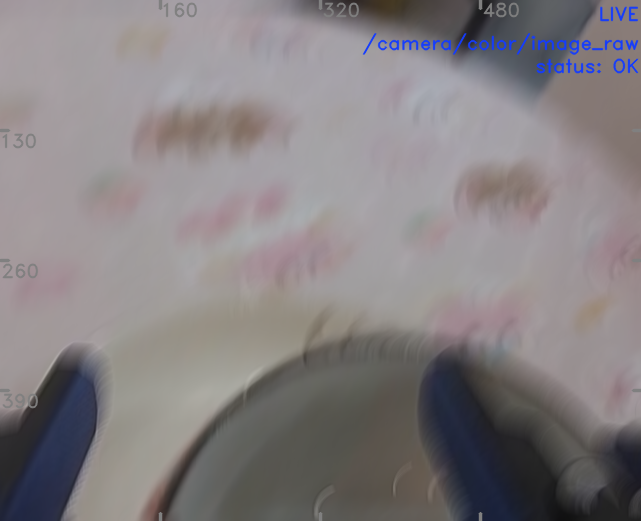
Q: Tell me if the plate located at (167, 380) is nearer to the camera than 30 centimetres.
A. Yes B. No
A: A.
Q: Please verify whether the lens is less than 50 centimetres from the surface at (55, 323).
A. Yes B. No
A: A.
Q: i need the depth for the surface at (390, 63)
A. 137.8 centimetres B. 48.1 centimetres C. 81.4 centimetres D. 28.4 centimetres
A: B.
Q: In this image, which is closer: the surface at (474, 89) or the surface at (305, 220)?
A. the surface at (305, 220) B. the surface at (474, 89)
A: A.
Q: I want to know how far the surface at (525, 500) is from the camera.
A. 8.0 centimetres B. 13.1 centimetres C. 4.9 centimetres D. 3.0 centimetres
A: A.
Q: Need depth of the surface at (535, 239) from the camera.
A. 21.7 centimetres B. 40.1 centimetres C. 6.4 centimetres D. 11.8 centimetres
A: B.
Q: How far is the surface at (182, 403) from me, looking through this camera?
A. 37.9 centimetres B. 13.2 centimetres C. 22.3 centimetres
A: C.
